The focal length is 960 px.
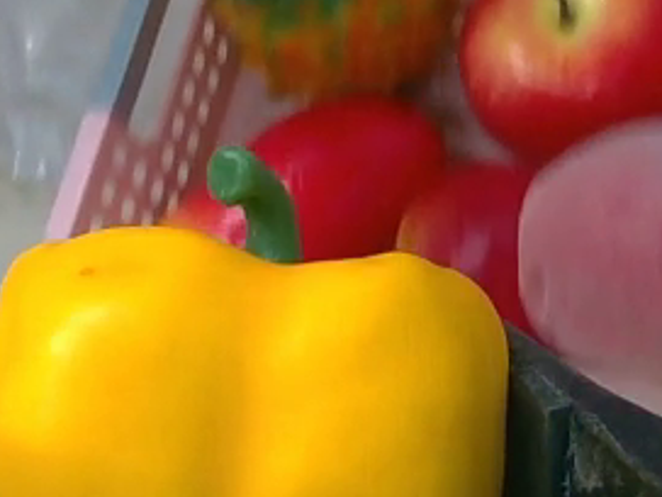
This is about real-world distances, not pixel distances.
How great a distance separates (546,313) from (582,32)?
11.1cm

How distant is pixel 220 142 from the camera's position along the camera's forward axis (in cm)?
41.2

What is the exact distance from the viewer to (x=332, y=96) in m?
0.361

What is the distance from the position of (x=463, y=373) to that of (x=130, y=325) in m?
0.037

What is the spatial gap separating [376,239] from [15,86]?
221 millimetres

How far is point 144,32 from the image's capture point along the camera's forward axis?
35.3cm

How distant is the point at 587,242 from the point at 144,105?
0.185m

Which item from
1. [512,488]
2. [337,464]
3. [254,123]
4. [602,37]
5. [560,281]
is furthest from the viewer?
[254,123]

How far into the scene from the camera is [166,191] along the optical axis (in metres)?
0.380

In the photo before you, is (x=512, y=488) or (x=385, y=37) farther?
(x=385, y=37)

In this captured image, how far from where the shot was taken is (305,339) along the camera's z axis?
0.337 ft

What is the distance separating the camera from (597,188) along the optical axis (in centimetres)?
24.8

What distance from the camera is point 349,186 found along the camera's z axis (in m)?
0.338

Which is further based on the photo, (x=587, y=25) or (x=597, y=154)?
(x=587, y=25)

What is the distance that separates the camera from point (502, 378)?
0.116m

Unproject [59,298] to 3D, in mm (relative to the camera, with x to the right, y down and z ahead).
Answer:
(-29, 5, 101)

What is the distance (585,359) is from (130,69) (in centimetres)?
19.1

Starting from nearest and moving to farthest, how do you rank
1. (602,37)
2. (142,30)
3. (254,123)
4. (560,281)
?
(560,281), (602,37), (142,30), (254,123)

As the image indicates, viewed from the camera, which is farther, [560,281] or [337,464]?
[560,281]

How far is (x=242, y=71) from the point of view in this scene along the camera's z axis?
1.382ft

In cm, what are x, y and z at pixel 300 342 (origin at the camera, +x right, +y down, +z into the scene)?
(-0.3, 1.0, 10.3)

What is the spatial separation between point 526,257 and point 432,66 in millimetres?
133

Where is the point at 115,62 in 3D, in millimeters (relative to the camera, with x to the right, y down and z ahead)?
(-80, -69, 348)
